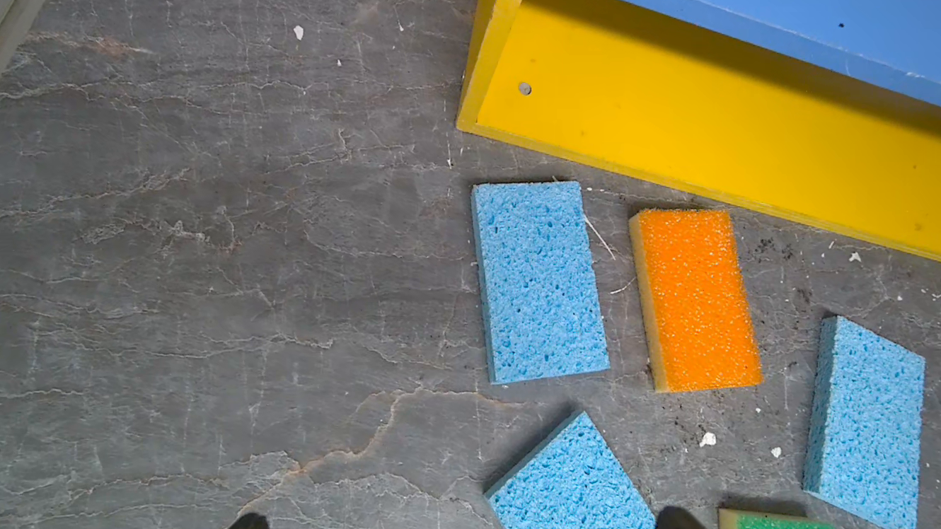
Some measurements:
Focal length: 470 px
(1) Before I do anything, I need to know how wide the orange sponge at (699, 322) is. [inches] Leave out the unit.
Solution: 2.9
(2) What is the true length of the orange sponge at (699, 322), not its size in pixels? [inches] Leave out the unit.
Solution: 4.4
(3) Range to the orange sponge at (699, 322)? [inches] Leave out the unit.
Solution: 12.3
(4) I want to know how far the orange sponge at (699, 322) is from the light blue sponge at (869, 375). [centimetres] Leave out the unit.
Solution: 13.9
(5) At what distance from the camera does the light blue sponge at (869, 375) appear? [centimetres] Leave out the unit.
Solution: 33.5
